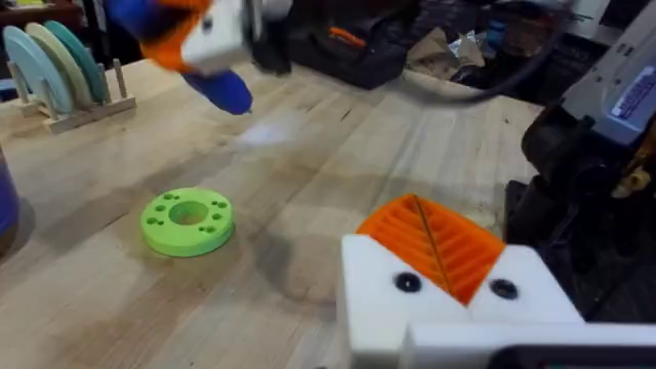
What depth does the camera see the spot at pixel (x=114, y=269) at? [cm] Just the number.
33.5
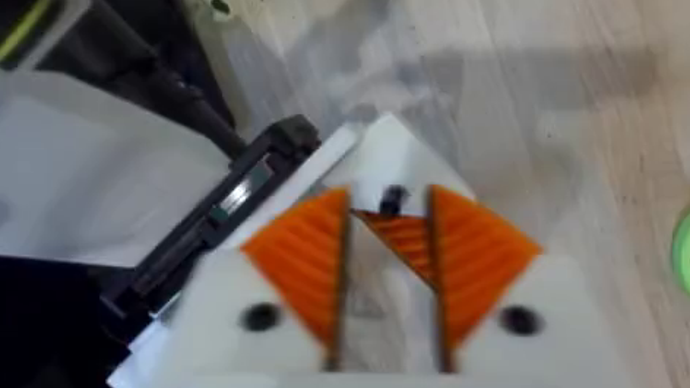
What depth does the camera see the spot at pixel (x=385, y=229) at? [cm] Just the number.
21.5
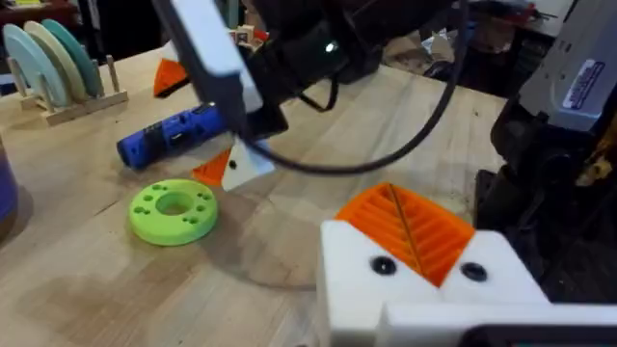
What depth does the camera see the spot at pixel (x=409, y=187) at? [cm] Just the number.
49.1
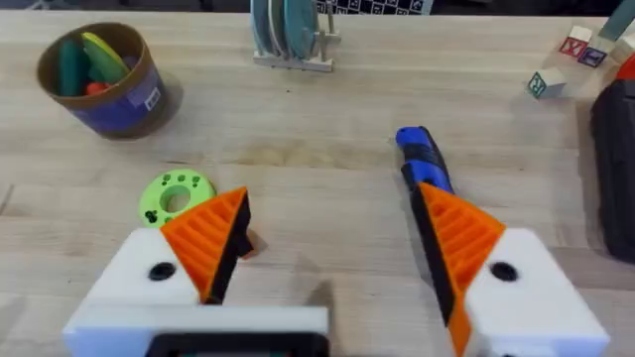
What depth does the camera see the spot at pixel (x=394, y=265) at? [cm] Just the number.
41.8
